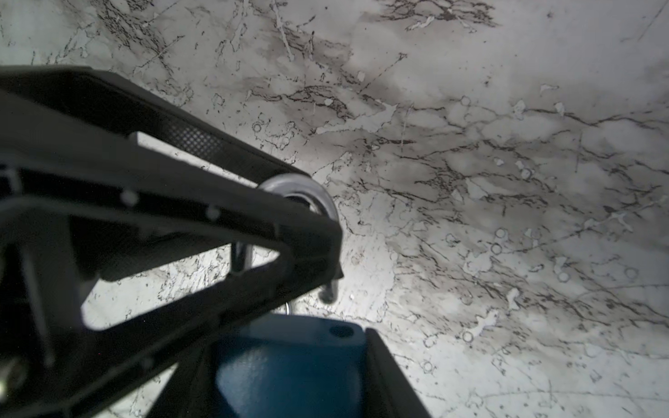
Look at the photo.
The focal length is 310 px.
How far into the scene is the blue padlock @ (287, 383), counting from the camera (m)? ~0.086 m
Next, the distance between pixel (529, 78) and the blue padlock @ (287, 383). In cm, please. ~18.3 cm
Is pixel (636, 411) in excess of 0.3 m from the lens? no
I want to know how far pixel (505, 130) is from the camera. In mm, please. ~176 mm
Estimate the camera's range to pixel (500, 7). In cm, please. ~17.2 cm
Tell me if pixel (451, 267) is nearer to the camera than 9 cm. no
